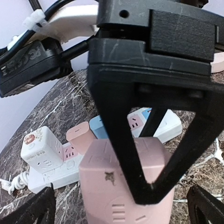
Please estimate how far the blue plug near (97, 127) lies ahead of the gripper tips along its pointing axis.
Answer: 147 mm
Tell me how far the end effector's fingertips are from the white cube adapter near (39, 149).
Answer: 183 mm
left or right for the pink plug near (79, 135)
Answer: left
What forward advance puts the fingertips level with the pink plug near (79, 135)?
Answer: 141 mm
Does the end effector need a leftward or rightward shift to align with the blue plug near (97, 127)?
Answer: left
